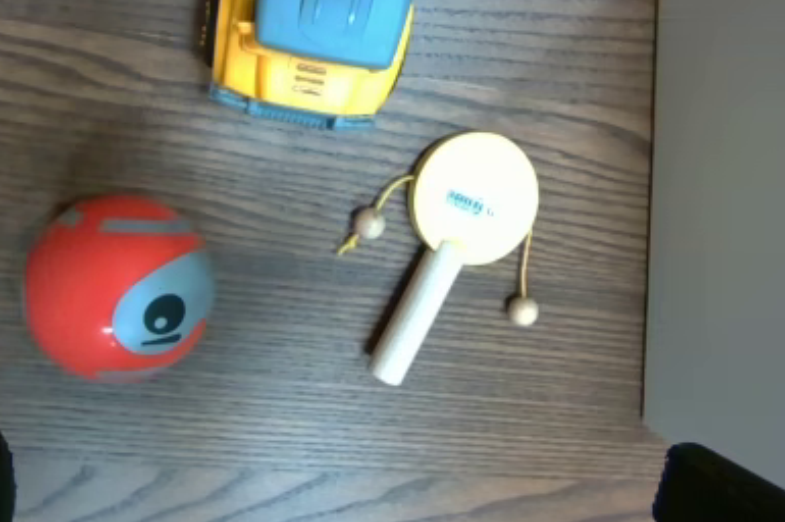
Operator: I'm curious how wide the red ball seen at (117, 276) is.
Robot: 5.3 centimeters
